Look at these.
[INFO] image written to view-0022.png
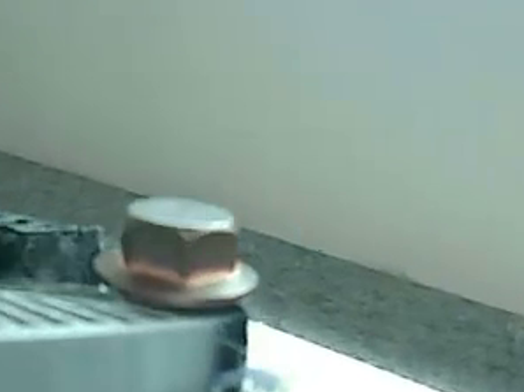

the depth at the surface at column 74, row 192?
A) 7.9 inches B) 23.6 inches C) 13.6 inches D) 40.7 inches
B)
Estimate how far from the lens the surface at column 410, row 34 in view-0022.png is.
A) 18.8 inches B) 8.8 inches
A)
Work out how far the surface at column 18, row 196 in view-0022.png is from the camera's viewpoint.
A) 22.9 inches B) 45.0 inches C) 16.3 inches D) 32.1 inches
A)
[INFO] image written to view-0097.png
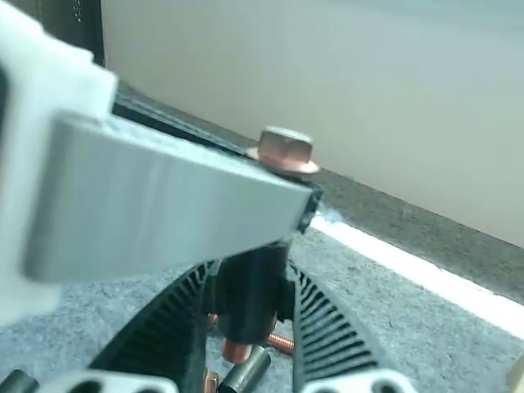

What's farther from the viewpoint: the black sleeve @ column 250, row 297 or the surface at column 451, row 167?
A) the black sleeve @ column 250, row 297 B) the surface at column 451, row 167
B)
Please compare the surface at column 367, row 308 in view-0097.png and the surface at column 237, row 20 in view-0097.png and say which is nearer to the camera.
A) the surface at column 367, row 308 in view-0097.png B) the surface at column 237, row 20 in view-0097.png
A)
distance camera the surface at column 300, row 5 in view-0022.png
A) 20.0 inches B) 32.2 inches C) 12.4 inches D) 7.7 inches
A)
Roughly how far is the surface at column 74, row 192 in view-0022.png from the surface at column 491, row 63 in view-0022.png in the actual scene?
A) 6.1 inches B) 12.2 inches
B)
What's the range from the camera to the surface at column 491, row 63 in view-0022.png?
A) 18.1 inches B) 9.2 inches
A)
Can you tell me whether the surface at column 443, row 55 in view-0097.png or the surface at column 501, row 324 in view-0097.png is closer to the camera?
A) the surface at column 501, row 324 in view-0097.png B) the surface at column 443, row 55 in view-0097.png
A)
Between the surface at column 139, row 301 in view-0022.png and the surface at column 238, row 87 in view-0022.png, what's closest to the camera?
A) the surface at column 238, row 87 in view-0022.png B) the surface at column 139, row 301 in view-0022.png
B)
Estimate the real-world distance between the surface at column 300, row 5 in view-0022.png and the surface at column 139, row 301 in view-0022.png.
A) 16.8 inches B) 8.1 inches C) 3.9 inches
A)
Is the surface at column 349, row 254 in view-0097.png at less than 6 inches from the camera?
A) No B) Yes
A)
